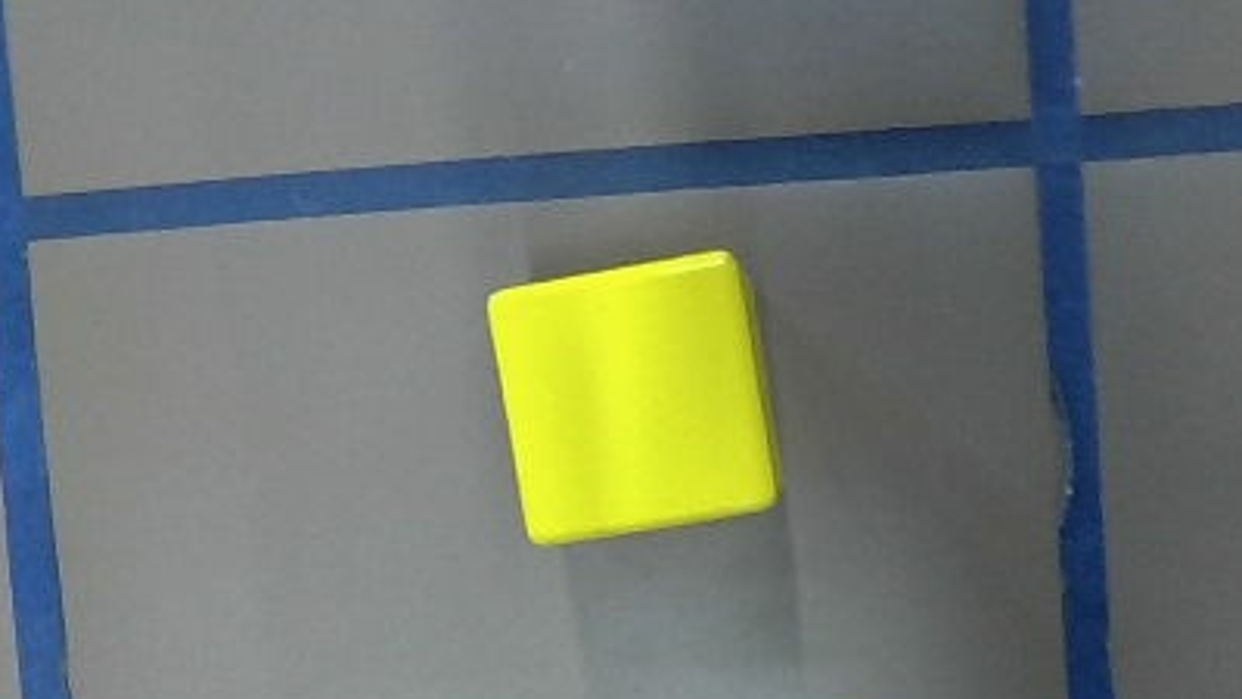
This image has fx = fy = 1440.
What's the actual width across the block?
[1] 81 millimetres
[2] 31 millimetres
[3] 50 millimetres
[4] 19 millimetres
[3]
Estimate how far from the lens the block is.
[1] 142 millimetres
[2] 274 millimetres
[2]
